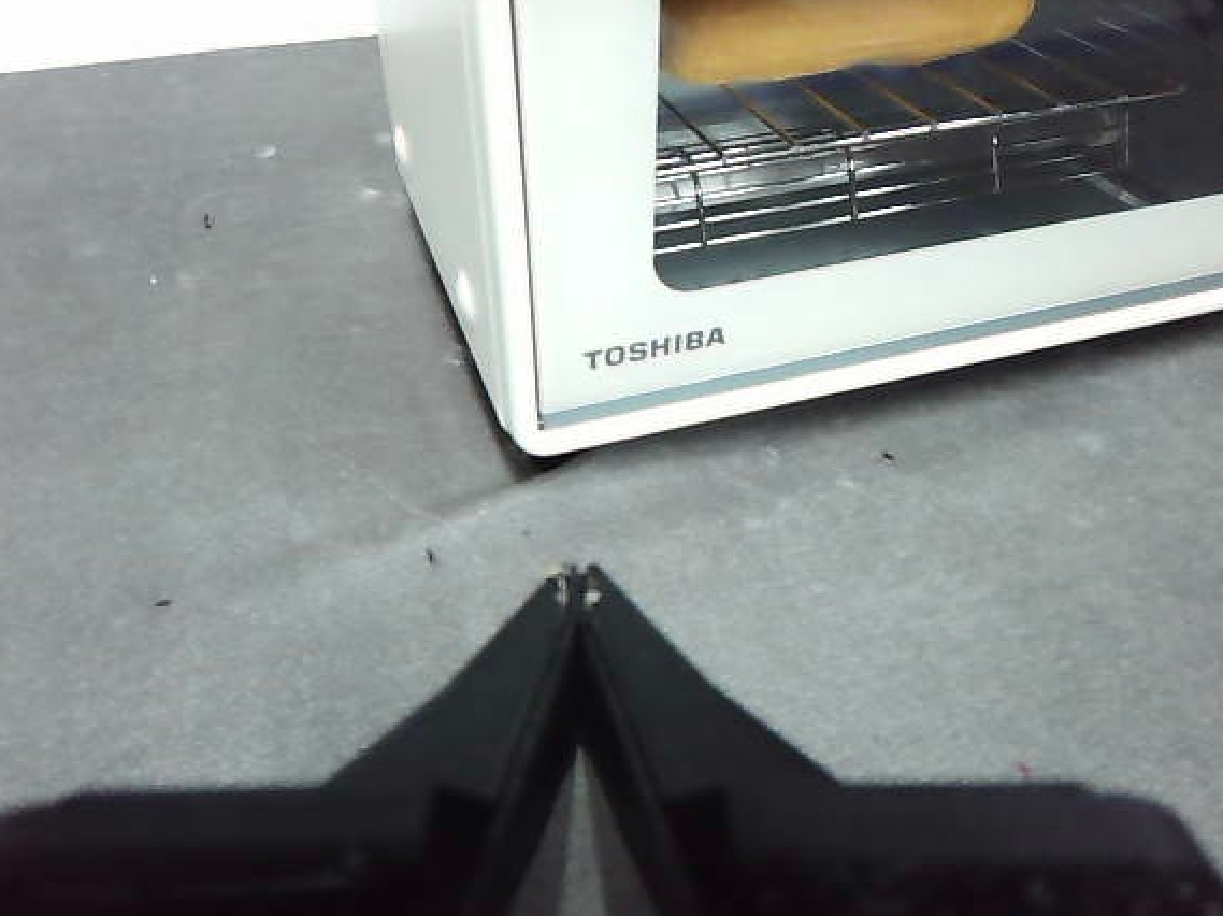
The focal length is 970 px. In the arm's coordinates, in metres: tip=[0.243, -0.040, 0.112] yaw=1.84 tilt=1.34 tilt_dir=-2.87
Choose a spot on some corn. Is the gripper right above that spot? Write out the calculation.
Corn: at (841, 11)
Where the gripper would land: below the image
Gap right in the image ~ 0.085 m
Gap up in the image ~ 0.247 m
Image right, in the arm's axes = (cos(yaw), sin(yaw)) = (cos(1.84), sin(1.84)) = (-0.266, 0.964)
Image up, in the arm's axes = (-sin(yaw), cos(yaw)) = (-0.964, -0.266)
Move = gap right * image right + gap up * image up = 0.085 * (-0.266, 0.964) + 0.247 * (-0.964, -0.266) = (-0.261, 0.016) m
New position = tip + move = (0.243, -0.040) + (-0.261, 0.016) = (-0.018, -0.024) m
Distance to move = sqrt((-0.261)**2 + 0.016**2) = 0.261 m
Lined up (within 0.02 m)? 0.261 >= 0.02, so no
